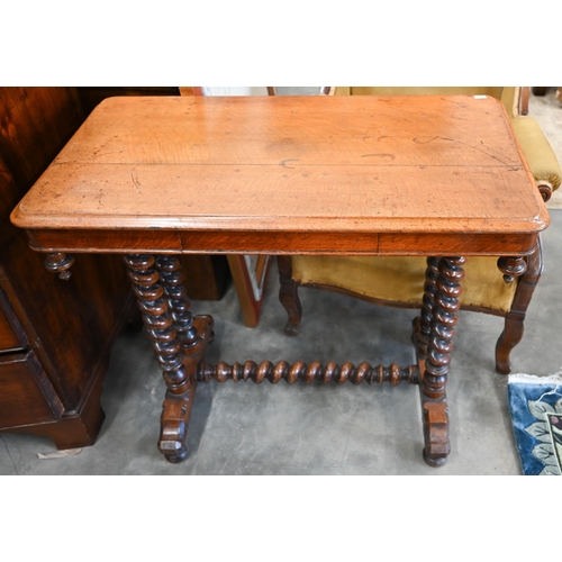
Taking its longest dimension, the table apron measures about 0.95 meters.
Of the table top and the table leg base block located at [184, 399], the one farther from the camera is the table leg base block.
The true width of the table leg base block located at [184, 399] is 0.06 meters.
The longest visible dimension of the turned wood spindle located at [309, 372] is 0.53 meters.
